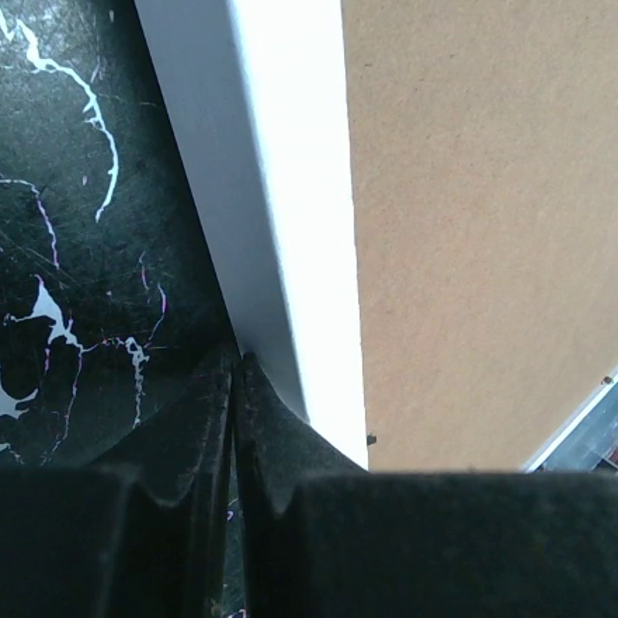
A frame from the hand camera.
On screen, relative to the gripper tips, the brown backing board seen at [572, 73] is higher.
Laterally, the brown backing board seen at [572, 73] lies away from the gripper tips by 9cm right.
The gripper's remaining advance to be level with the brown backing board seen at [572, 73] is 6cm.
